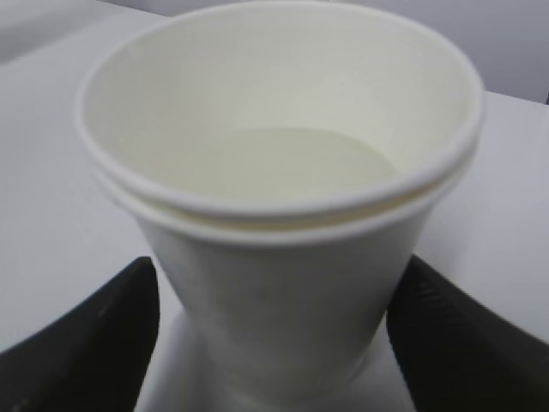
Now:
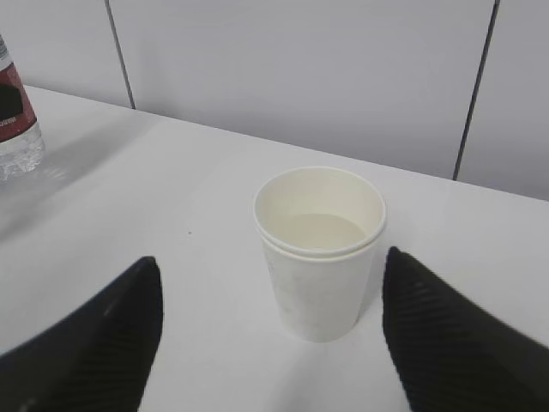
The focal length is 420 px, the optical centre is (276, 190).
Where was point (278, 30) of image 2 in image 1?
out of view
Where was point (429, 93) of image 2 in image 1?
out of view
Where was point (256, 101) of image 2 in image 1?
out of view
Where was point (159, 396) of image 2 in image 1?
out of view
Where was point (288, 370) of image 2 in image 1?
out of view
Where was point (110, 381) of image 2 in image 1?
on the gripper
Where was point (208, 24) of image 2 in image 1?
out of view
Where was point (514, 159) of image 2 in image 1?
out of view
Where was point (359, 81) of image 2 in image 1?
out of view
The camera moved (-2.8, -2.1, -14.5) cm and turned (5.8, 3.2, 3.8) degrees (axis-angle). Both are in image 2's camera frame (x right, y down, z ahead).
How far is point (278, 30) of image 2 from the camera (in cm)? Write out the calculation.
Same point in image 1: out of view, so can't triangulate
Depth ≈ 41.9 cm
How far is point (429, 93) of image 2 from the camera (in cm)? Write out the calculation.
Same point in image 1: out of view, so can't triangulate
Depth ≈ 39.0 cm
